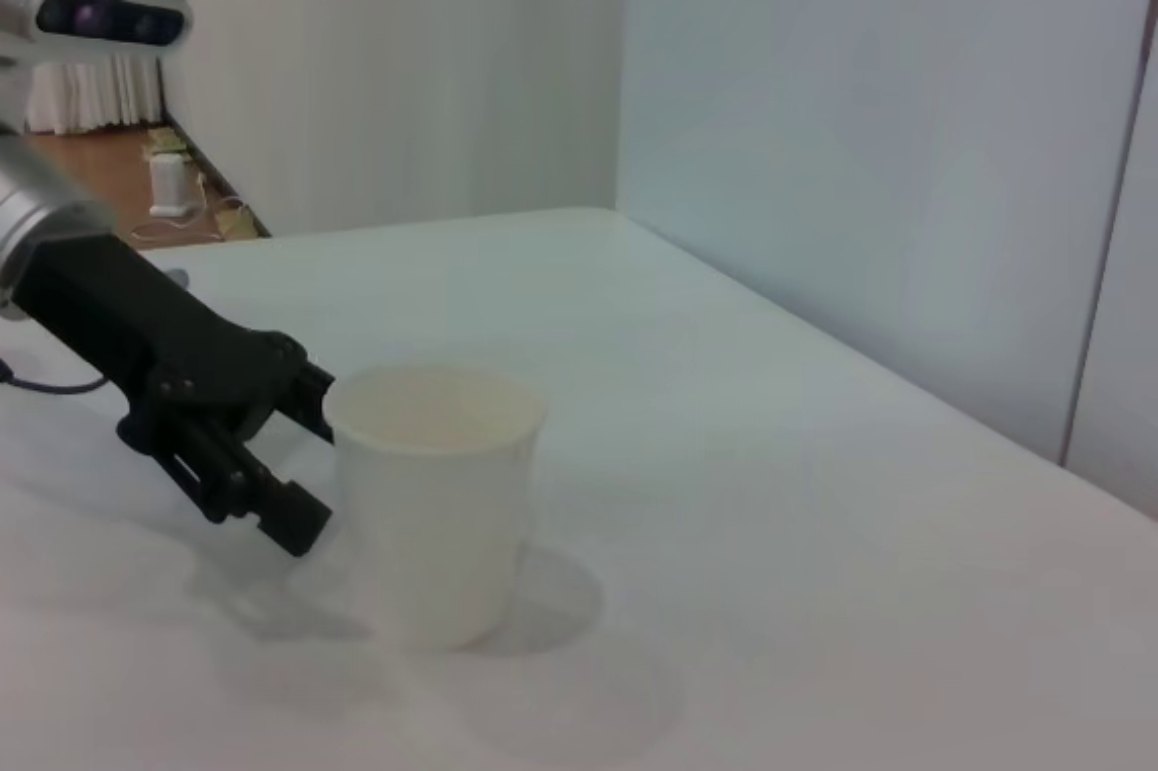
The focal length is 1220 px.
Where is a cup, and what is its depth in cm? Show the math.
Location: (432, 541)
Opposite edges: (398, 643), (441, 365)
Span in the image = √((441 - 398)² + (643 - 365)²) = 281 px
Real span ≈ 9.3 cm
Distance = focal length × real span / span in the image = 1220 × 9.3 / 281 = 40.4 cm
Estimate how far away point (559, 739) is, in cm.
36.7
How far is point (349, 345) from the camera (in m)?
0.628
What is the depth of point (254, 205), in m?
2.218
